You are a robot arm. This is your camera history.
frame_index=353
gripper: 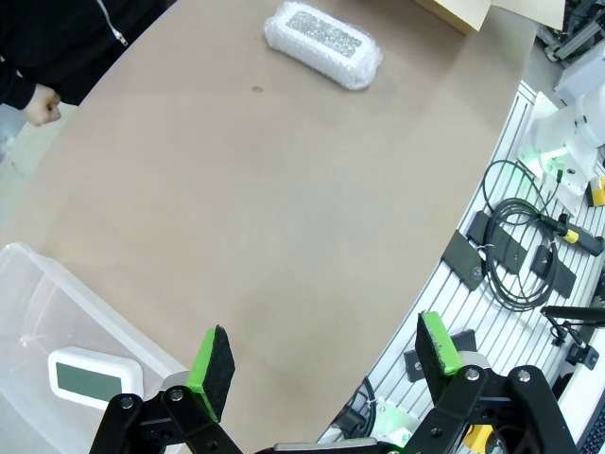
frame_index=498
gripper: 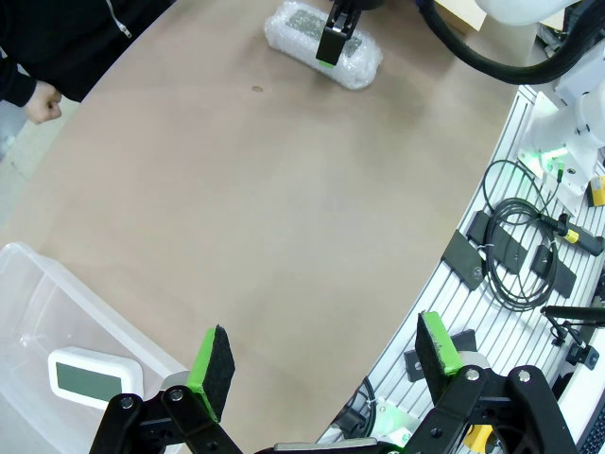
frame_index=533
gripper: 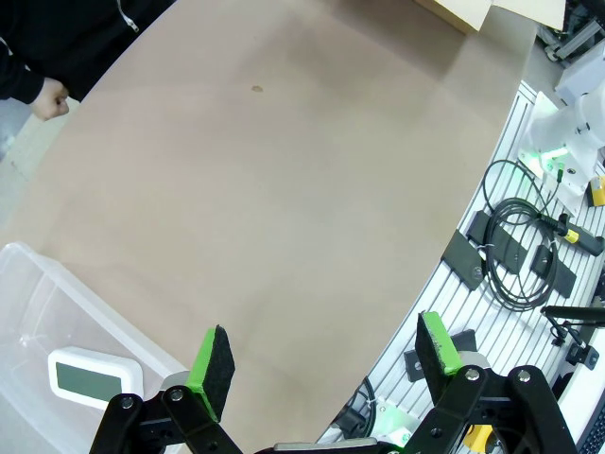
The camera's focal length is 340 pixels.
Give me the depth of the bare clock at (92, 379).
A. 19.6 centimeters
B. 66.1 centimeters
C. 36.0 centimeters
C.
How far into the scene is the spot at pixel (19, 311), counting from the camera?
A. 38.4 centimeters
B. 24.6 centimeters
A.
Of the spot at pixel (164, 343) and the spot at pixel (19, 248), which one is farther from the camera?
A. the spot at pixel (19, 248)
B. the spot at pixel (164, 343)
B.
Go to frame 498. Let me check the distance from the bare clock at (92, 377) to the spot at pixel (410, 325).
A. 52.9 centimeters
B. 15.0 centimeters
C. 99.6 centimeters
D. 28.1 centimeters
A.
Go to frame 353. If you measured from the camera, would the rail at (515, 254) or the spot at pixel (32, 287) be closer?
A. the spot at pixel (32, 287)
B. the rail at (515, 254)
A.
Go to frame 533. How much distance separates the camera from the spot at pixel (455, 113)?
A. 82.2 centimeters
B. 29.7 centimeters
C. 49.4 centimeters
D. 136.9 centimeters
C.
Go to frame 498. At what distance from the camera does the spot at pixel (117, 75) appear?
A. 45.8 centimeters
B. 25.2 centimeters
A.
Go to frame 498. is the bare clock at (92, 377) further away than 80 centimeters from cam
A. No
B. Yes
A.
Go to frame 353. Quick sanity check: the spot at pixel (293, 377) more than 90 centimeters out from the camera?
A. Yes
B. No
B.
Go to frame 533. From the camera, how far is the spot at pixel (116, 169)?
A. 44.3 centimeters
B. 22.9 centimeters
A.
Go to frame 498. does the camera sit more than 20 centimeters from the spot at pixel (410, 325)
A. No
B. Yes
B.
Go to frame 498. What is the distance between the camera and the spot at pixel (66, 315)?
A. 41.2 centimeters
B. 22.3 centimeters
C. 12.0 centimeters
A.
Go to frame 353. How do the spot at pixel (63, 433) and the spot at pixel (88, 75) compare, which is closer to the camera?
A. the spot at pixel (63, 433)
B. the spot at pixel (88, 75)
A.
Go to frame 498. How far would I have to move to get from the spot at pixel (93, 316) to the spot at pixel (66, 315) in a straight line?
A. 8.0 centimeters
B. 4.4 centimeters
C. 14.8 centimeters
C.
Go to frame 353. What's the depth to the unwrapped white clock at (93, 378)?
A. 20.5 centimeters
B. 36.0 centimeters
B.
